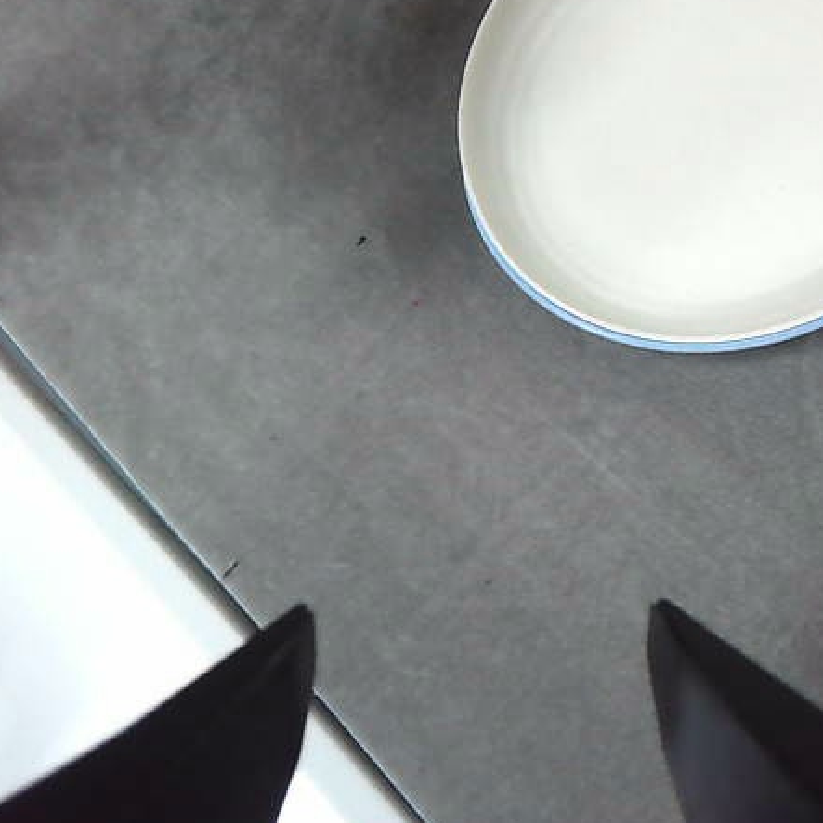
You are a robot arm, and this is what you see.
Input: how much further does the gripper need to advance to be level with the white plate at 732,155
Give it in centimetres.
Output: 25.5cm.
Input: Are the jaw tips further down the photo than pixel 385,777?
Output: No.
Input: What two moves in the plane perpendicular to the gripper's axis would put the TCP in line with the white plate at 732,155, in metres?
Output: Right by 0.103m / up by 0.053m.
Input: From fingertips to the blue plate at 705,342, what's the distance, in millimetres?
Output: 213mm.
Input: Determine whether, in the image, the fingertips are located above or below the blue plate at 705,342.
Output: Below.
